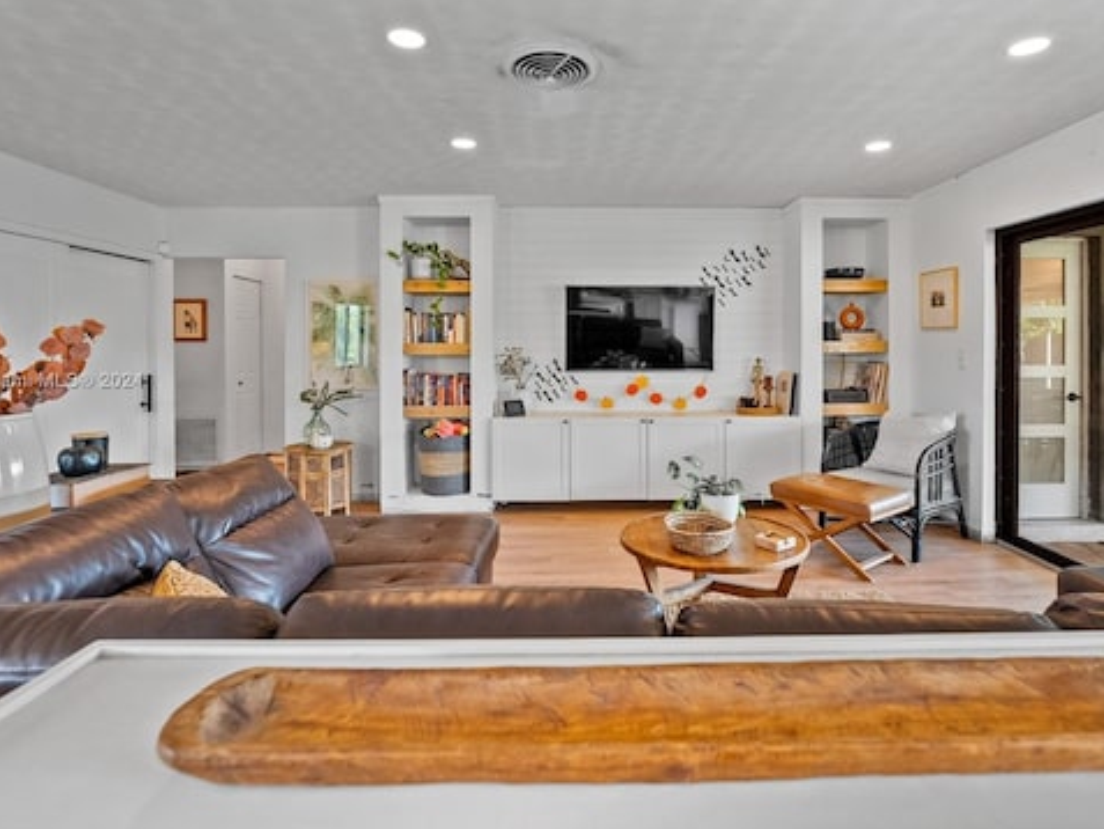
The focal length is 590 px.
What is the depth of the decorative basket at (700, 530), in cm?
234.4
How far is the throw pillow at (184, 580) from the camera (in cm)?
137.5
